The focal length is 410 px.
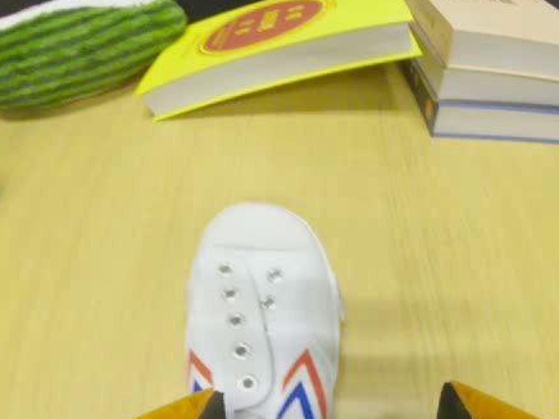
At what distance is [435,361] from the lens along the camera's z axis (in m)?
0.202

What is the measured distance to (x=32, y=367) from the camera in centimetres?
21.7

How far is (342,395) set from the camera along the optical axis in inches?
7.79

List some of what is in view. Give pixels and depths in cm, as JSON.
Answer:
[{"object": "yellow book", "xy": [280, 42], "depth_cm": 33.3}, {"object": "pale wooden table", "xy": [522, 279], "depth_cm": 23.0}, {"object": "green striped watermelon-shaped plush", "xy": [73, 49], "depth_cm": 37.0}]

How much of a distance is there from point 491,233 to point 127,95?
0.420 m

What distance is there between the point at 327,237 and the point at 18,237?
25.7 cm

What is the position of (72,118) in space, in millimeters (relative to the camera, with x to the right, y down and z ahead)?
(-242, -123, 425)

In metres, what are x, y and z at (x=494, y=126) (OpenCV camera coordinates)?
(0.185, -0.087, 0.321)

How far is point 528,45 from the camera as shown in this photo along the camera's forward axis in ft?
0.857

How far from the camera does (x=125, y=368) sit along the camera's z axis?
22.2cm

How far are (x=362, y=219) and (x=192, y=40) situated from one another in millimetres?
319

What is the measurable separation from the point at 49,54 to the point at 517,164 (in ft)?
1.574

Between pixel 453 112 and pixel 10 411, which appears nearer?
pixel 10 411

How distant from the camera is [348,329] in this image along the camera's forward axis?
225mm

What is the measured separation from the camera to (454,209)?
28.0 cm

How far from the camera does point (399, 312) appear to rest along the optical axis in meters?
0.229

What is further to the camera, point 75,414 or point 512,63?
point 512,63

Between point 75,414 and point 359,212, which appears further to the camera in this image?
point 359,212
